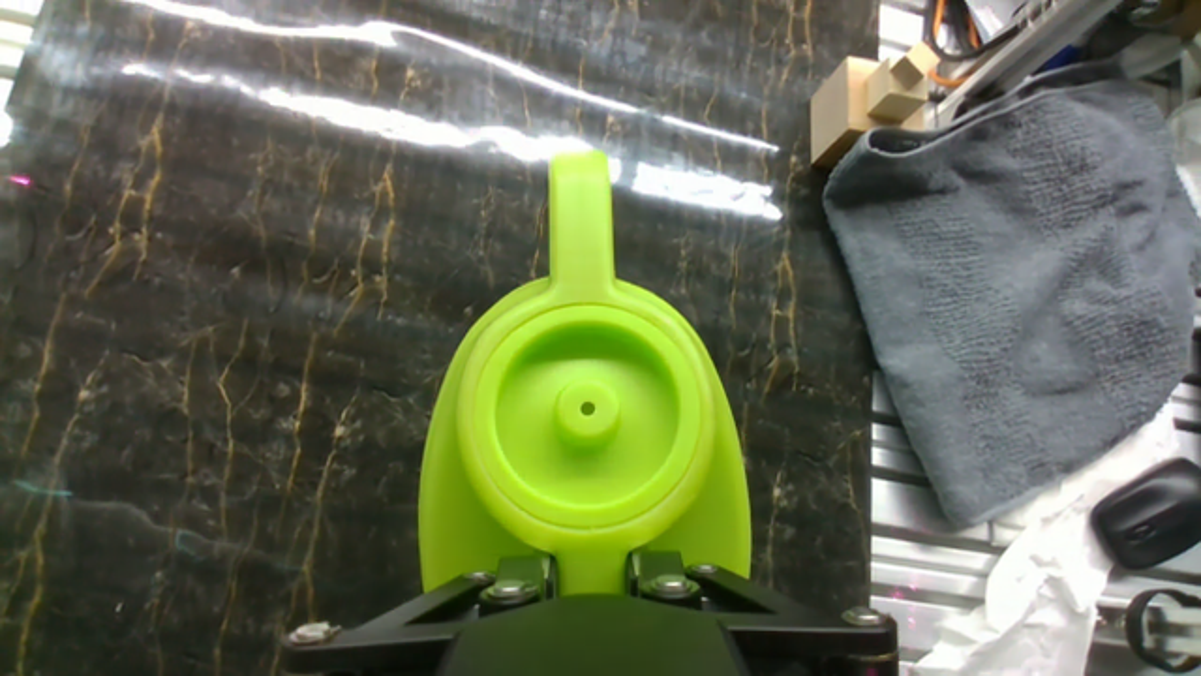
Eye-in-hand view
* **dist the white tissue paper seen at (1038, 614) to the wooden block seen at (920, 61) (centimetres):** 39.7
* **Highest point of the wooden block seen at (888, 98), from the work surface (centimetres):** 9.2
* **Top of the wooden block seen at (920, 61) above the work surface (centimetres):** 11.1
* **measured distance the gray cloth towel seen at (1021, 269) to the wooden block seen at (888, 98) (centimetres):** 18.2
